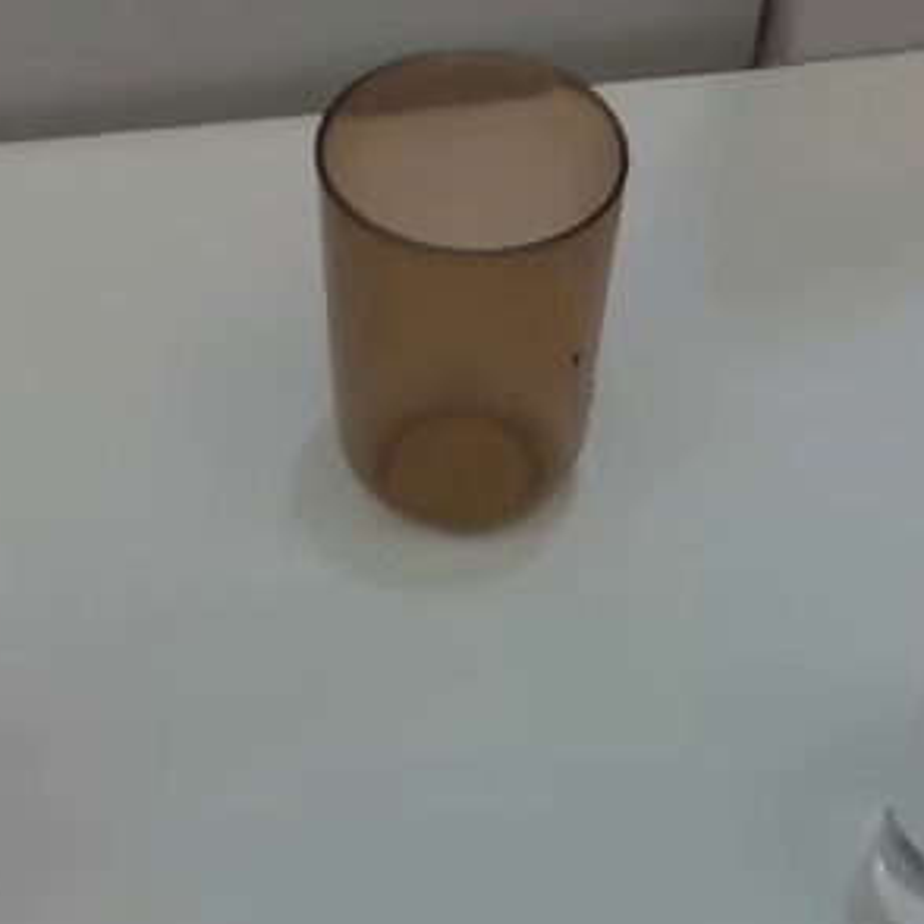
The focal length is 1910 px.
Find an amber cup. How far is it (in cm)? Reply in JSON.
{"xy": [473, 165], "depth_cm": 43.4}
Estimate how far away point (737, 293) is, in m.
0.50
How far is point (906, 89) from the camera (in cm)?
55.8
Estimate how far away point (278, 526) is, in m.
0.45
